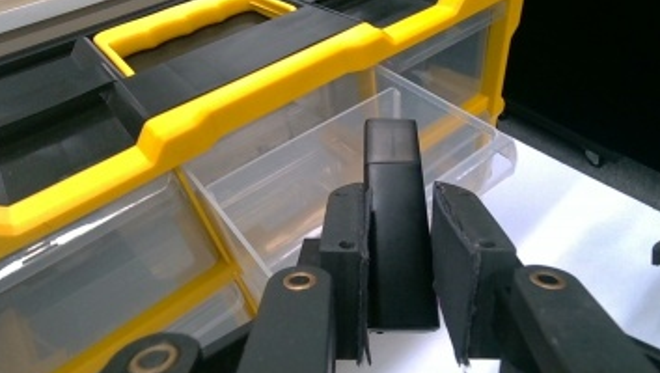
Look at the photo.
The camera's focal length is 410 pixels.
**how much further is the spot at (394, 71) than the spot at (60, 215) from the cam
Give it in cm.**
7.7

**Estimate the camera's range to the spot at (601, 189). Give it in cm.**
50.9

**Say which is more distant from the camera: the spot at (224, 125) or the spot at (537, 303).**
spot at (224, 125)

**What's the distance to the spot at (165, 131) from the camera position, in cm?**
17.2

